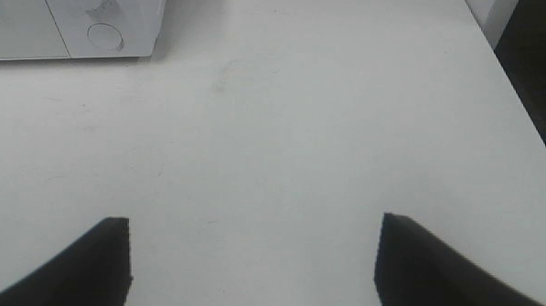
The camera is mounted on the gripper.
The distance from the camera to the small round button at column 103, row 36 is forty-nine centimetres.
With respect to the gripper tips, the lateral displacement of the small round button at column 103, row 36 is fifteen centimetres to the left.
